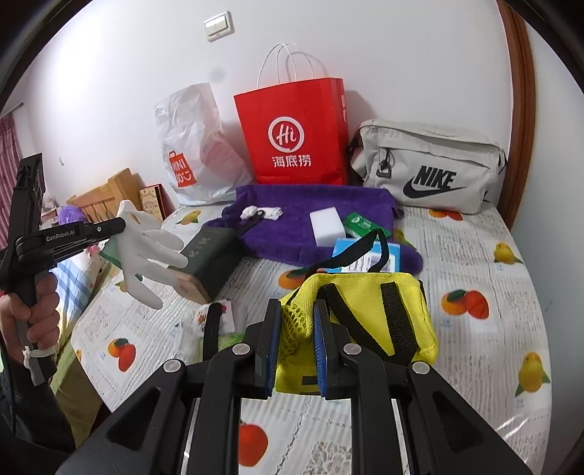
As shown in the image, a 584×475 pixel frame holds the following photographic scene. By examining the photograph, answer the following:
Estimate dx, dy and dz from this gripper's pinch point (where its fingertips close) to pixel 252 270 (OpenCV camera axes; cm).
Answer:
(-7.7, 0.1, 24.2)

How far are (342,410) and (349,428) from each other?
0.073 ft

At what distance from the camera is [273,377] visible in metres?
0.07

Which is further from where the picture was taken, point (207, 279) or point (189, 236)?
point (189, 236)

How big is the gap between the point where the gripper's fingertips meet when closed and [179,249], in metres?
0.21

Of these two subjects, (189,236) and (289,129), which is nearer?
(289,129)

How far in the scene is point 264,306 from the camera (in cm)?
31.4

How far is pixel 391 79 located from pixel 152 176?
968 mm

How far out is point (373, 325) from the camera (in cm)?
11.7

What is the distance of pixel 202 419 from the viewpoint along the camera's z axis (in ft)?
0.14

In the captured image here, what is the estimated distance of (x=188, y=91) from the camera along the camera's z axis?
0.37 meters

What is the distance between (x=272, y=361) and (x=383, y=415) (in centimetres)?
4.2

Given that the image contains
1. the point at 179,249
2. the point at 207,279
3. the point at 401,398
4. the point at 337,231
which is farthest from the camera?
the point at 337,231

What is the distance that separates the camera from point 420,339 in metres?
0.11

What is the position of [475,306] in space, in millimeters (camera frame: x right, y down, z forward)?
(255, 83, 240)

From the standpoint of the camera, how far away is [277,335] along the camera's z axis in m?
0.09

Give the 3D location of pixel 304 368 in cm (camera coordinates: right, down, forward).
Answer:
(0.4, 5.9, 10.0)

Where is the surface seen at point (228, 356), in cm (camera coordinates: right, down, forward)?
(-2.4, 3.8, 7.0)

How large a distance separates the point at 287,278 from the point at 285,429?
0.22m

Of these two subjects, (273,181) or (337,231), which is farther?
(273,181)

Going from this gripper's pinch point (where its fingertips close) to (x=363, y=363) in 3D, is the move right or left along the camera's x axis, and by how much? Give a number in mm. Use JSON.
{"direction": "right", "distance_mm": 21}

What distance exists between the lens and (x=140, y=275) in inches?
8.74

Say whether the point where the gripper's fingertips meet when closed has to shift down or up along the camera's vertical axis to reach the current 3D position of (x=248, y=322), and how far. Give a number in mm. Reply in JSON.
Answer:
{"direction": "down", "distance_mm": 65}

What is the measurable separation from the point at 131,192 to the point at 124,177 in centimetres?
8.4

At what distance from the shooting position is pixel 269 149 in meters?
0.49

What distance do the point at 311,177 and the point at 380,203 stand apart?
17.4 centimetres

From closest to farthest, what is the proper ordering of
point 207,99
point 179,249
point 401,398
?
1. point 401,398
2. point 179,249
3. point 207,99
